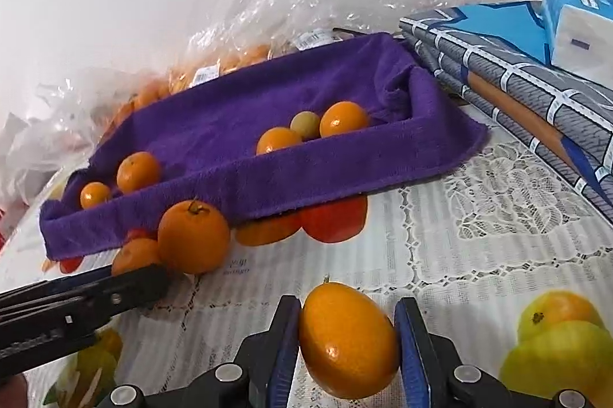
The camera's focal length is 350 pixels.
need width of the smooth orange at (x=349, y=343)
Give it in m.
0.029 m.
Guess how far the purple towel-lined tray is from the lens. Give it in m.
0.327 m.
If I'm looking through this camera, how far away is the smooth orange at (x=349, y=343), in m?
0.099 m.
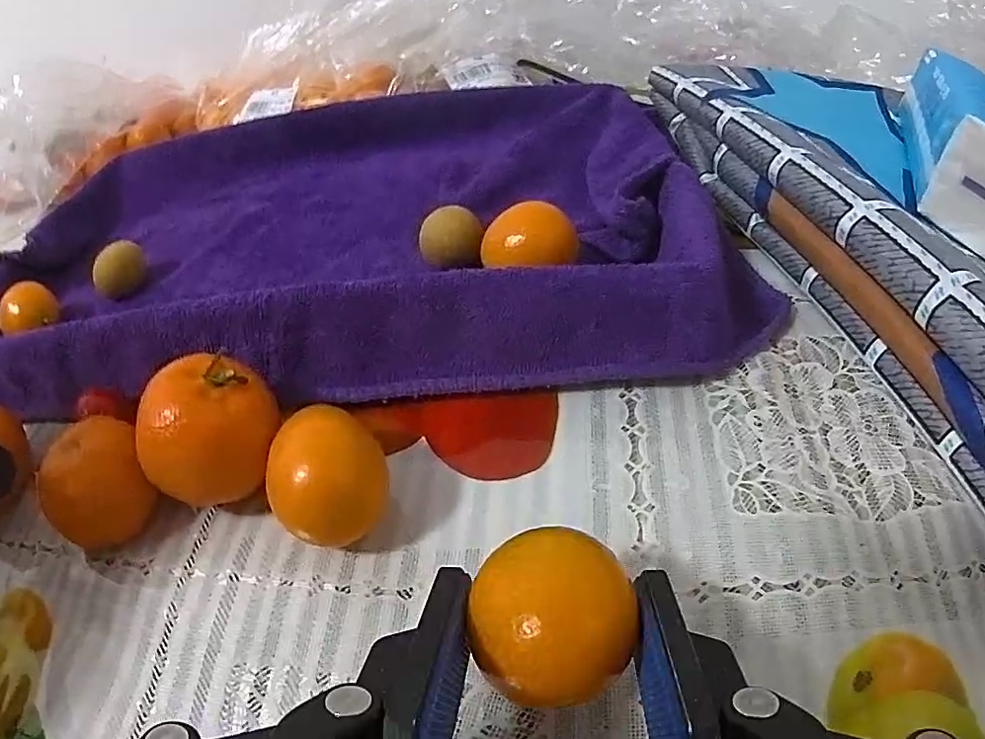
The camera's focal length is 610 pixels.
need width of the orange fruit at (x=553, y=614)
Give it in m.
0.032 m.
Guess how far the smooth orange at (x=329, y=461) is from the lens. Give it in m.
0.135 m.
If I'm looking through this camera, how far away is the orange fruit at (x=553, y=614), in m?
0.101 m.
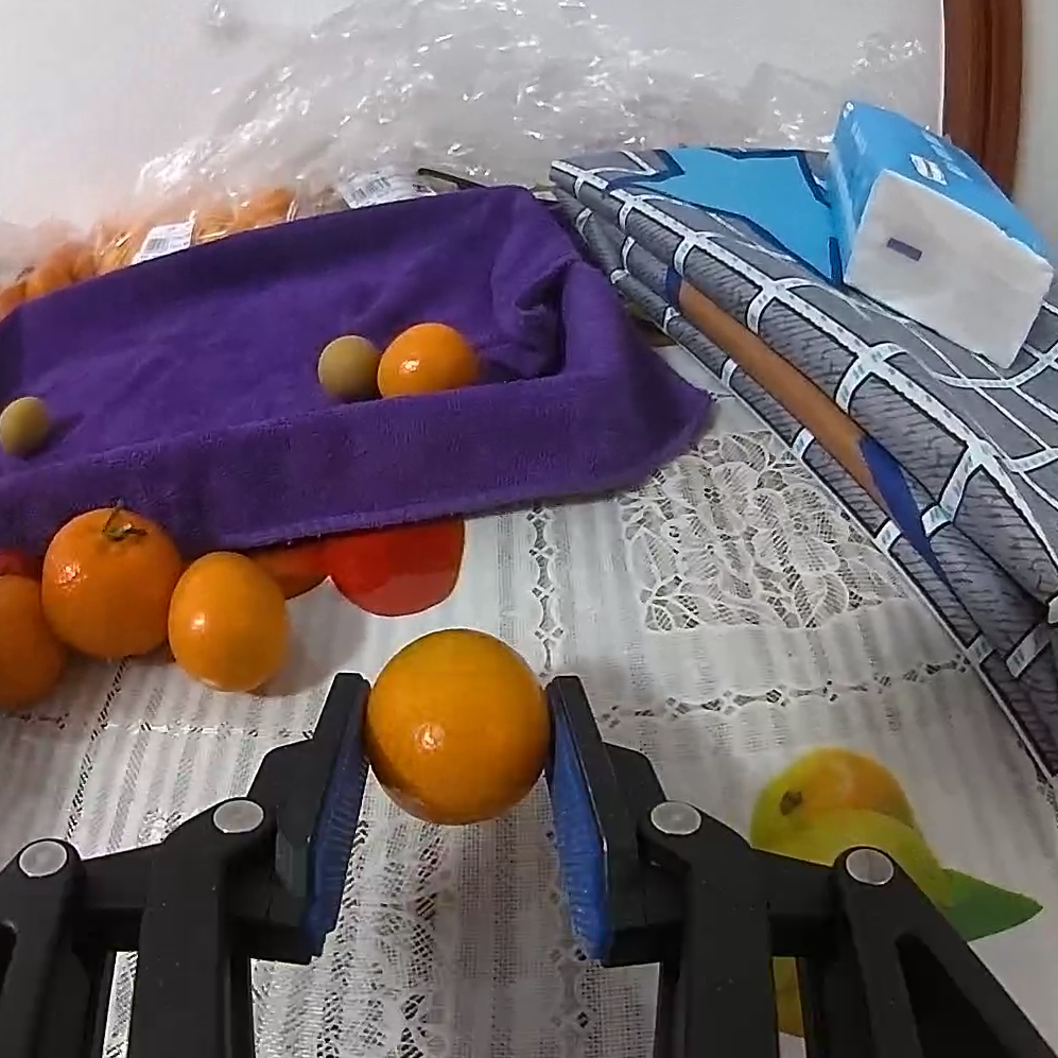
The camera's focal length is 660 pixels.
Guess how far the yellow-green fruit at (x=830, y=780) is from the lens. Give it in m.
0.119 m.
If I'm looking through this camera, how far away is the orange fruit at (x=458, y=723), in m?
0.101 m.
